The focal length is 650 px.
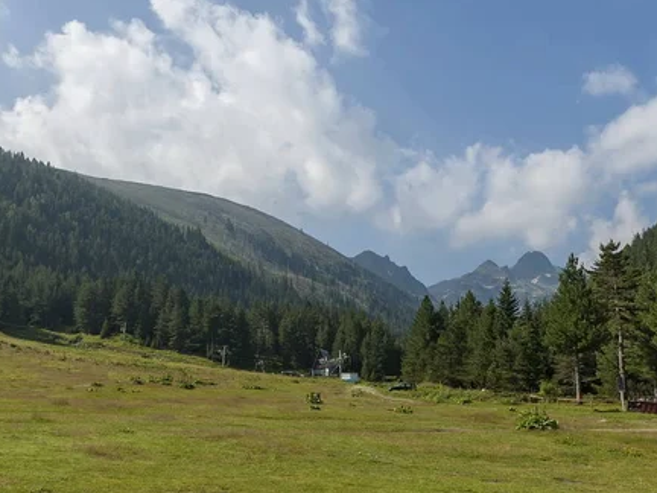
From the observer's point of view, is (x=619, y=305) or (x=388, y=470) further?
(x=619, y=305)

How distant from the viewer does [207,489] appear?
24653mm

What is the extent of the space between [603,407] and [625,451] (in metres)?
40.6

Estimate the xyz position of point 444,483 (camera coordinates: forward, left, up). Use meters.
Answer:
(29.17, -5.26, -10.72)

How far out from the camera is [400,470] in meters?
32.0

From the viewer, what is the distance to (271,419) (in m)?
54.6

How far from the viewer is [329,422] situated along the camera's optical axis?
5397cm

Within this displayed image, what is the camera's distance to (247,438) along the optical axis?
38.9 metres

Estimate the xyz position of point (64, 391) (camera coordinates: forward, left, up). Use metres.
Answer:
(65.74, 27.02, -14.88)

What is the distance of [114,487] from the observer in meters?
23.7

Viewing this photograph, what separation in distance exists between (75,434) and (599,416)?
51.1 meters

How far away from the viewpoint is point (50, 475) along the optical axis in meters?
24.9

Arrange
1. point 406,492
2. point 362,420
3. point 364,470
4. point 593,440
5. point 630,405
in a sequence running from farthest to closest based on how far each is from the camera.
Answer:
point 630,405 > point 362,420 > point 593,440 > point 364,470 > point 406,492

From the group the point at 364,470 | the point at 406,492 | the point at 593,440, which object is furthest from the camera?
the point at 593,440

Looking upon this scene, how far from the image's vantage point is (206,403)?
6501cm

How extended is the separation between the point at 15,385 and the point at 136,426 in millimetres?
32143

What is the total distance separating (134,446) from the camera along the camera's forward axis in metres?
33.5

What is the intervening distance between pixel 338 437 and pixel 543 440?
14682 mm

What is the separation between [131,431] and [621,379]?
54.9 metres

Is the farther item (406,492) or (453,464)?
(453,464)

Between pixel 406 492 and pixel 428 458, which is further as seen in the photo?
pixel 428 458

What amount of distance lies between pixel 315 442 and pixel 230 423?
1050cm

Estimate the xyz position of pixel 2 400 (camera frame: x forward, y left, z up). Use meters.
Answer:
(52.64, 26.79, -12.68)
